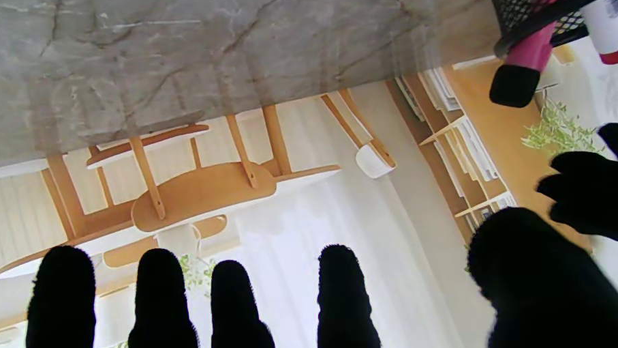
Q1. Is the point at column 232, row 174 more remote from the camera than the point at column 420, row 153? (Y/N)
A1. N

Q2. I want to know how far the point at column 41, row 248 is from the camera. Answer in cm.
A2. 38.4 cm

Q3. Check whether the distance from the camera to the point at column 36, row 331 exceeds 4.1 cm. (Y/N)
A3. Y

Q4. The point at column 435, row 210 vs the point at column 15, row 252, which is nearer the lens?
A4. the point at column 15, row 252

Q5. Could you estimate how far the point at column 230, row 155 is from the camera? Answer in cm.
A5. 46.7 cm

Q6. Let me check the distance from the point at column 232, row 174 to the point at column 230, row 155. Answer in cm.
A6. 2.7 cm

